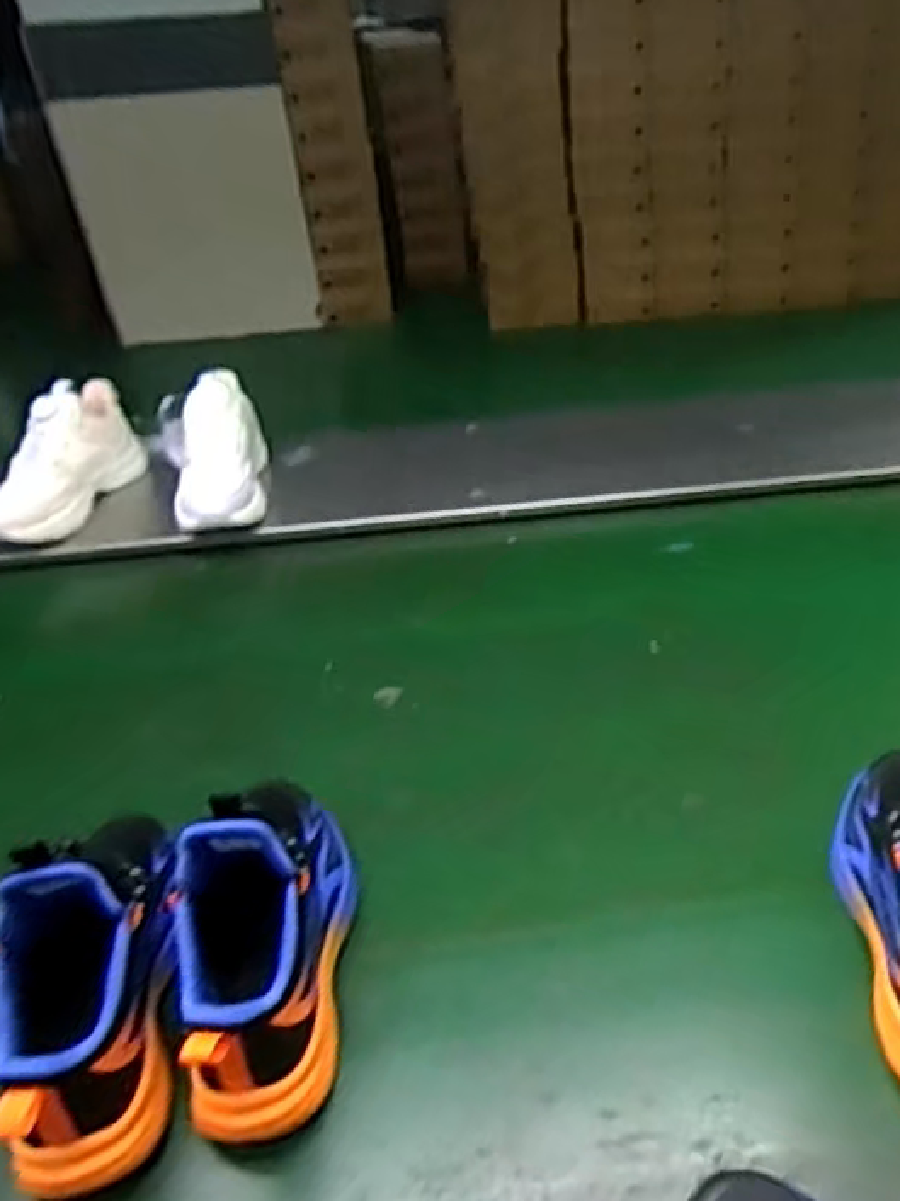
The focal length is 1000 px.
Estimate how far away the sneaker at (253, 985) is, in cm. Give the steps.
Edge pixels: (263, 782), (263, 1143)
Actual size parallel to the image plane ≈ 23.3 cm
Apparent size = 1143 - 782 = 361 px
Depth = focal length × actual size / apparent size = 1000 × 23.3 / 361 = 64.5 cm
